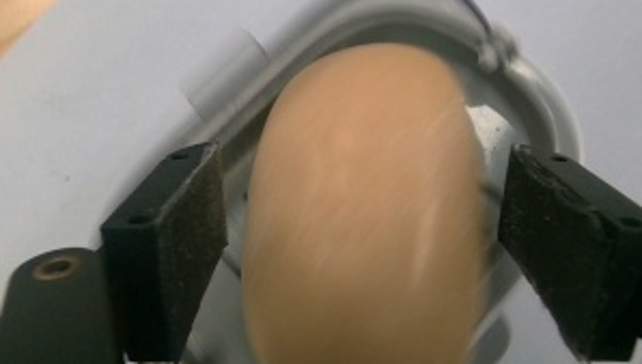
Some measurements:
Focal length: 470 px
Input: Can you tell how far pixel (177,220) is from the camera? (Unit: mm)
Output: 80
Input: Quick one: the tan bun near (363,242) or pixel (63,132), which is farther out from the camera?
Output: pixel (63,132)
Input: Depth reading at pixel (50,18)? (Unit: mm)
Output: 185
Input: Pixel (3,22) and pixel (406,248): which one is nearer to the camera?
Output: pixel (406,248)
Input: the depth at pixel (268,11)? (Unit: mm)
Output: 179
Input: How far does pixel (177,244) lie from the point of view of this shot? (Unit: mm)
Output: 80
